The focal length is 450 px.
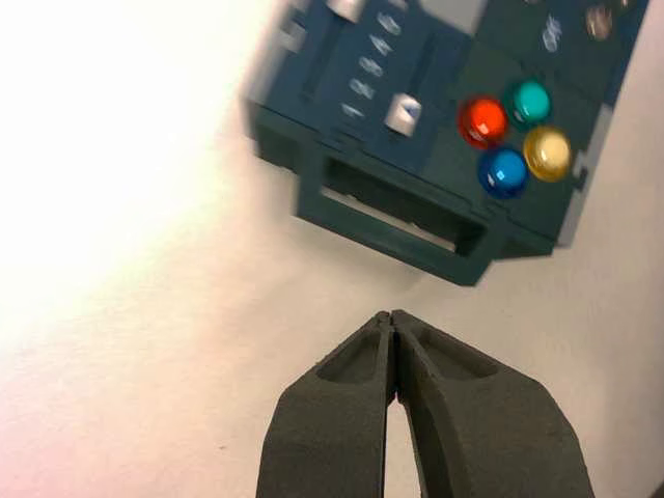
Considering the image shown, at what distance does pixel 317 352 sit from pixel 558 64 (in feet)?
0.847

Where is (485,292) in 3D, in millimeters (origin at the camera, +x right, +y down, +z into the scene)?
(123, 35, 354)

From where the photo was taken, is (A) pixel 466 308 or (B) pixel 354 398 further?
(A) pixel 466 308

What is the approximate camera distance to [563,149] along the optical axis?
270 mm

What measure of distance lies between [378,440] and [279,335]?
0.267 metres

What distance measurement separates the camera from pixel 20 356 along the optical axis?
30.9 centimetres

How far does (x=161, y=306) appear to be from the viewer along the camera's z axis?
32.2 cm

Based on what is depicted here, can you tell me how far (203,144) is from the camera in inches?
13.15

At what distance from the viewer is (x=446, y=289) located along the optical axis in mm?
350

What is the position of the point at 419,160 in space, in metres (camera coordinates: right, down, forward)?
(0.053, -0.053, 0.268)

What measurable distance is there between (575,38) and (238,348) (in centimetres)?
31.4

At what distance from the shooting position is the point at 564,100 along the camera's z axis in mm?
283

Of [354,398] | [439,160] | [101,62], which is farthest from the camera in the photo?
[101,62]

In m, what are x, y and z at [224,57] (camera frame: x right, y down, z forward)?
(-0.079, -0.143, 0.340)

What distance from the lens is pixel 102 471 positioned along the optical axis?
31.0cm

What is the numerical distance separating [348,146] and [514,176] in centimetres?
10.1

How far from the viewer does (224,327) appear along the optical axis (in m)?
0.327

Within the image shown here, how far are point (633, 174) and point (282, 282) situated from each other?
32.0cm

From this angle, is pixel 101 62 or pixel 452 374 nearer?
pixel 452 374

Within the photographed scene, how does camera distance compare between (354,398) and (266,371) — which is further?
(266,371)

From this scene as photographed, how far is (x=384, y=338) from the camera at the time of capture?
11.2cm

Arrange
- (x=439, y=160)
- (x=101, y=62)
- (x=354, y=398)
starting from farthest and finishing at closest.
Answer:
(x=101, y=62), (x=439, y=160), (x=354, y=398)

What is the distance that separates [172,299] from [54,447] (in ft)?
0.398
